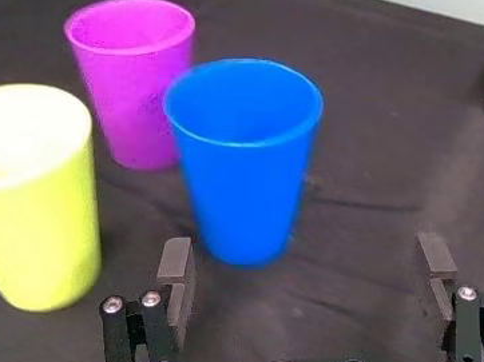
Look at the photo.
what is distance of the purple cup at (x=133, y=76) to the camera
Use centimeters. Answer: Maybe 25.3 cm.
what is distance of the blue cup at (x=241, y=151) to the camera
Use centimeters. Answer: Maybe 19.3 cm.
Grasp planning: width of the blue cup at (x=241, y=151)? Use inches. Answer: 2.2 in, roughly.
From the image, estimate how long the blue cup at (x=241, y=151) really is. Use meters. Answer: around 0.092 m
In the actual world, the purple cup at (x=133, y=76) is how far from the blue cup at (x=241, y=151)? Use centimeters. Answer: Close to 8.9 cm.
